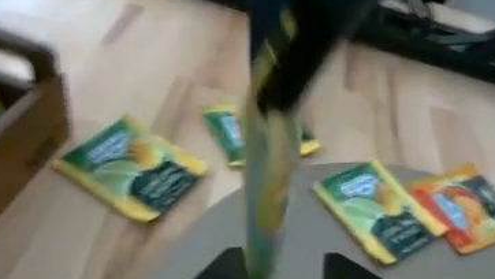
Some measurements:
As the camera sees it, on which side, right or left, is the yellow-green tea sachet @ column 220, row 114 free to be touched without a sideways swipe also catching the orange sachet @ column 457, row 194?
left
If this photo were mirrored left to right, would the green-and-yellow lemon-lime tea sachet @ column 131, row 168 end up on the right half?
yes
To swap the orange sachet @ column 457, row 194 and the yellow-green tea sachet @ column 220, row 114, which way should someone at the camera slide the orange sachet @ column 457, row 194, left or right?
left
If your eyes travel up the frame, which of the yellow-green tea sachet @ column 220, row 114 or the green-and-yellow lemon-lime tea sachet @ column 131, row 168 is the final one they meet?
the yellow-green tea sachet
